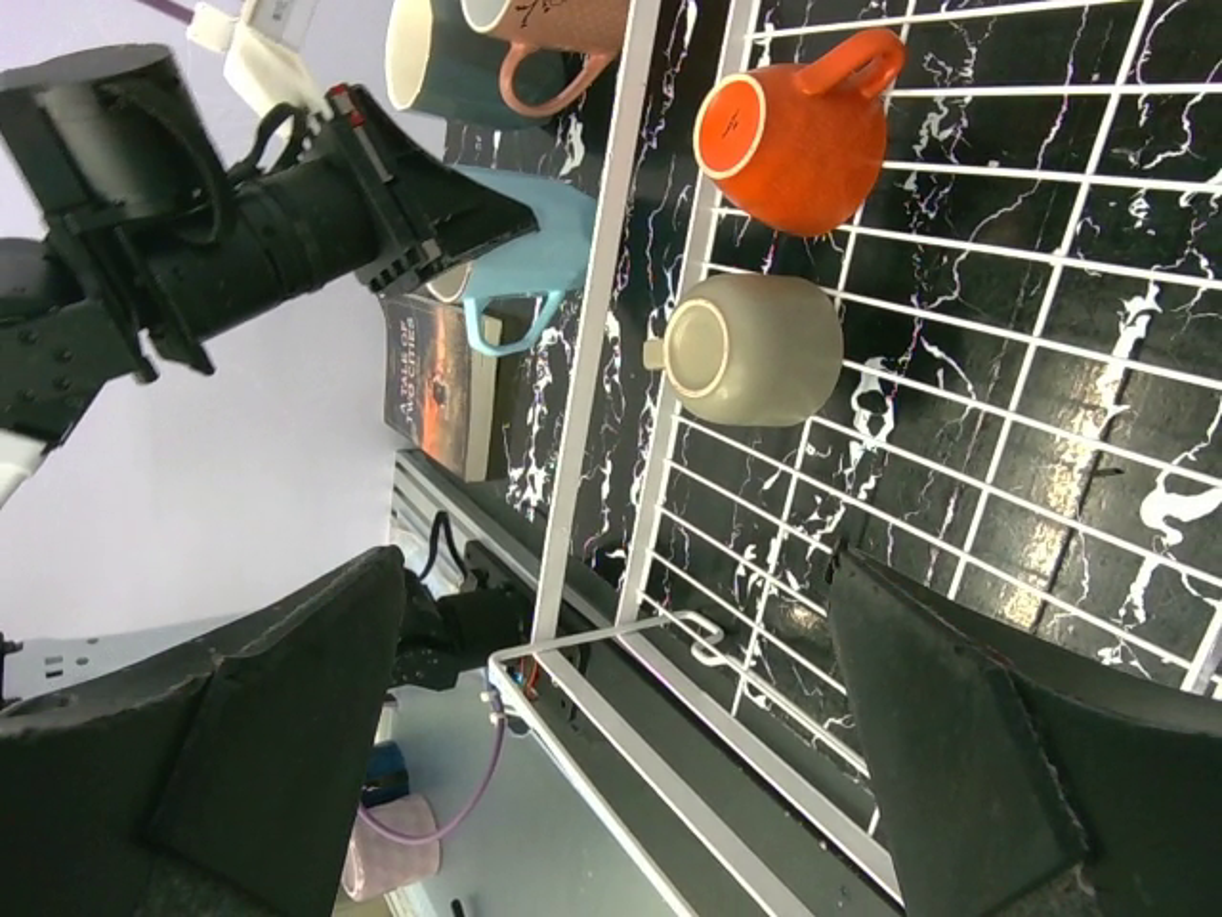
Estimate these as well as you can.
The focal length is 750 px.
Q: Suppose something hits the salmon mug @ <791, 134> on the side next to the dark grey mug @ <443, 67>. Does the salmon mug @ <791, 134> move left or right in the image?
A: Right.
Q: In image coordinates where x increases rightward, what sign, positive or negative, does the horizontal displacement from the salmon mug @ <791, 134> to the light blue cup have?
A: Negative.
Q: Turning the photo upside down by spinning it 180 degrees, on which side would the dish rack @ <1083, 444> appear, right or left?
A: Left.
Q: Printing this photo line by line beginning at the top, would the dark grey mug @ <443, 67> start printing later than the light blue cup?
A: No.
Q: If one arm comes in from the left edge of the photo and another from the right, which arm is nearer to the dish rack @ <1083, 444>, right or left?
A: Right.
